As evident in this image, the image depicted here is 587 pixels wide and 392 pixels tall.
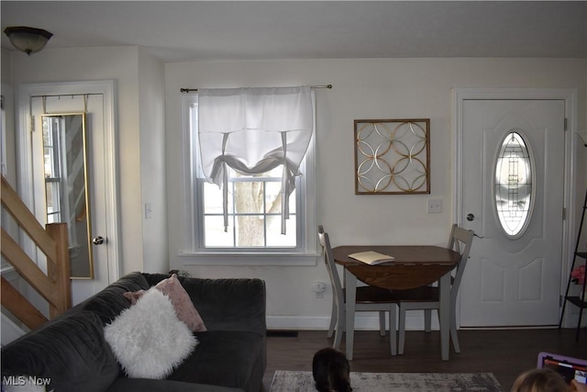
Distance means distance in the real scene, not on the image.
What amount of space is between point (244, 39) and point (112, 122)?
1093 millimetres

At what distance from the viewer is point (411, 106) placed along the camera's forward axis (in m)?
3.63

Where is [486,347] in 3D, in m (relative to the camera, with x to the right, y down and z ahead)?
(1.43, 1.12, 3.33)

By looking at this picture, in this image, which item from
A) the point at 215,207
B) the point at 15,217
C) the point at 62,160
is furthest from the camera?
the point at 215,207

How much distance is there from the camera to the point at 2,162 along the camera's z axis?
313 centimetres

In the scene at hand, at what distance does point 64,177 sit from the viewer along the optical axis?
3234 millimetres

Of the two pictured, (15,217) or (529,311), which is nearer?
(15,217)

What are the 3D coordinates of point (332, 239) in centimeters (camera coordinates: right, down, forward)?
(32, 36, 372)

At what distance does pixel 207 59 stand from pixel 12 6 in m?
1.45

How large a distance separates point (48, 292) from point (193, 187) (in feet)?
4.90

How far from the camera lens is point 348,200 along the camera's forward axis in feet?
12.1

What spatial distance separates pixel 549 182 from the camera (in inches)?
143

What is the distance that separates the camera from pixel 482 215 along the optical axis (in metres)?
3.67

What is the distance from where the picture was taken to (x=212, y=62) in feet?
12.0

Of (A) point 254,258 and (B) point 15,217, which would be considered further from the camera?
(A) point 254,258

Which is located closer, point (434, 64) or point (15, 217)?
point (15, 217)

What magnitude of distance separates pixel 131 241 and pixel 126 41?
1394mm

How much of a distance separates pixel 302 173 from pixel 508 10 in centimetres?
180

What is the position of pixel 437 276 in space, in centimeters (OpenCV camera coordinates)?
(97, 55, 305)

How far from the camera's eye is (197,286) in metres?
2.72

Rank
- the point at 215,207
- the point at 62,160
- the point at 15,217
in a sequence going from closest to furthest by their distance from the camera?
the point at 15,217
the point at 62,160
the point at 215,207

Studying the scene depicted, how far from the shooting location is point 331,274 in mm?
3156

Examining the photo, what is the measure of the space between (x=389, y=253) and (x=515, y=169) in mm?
1310
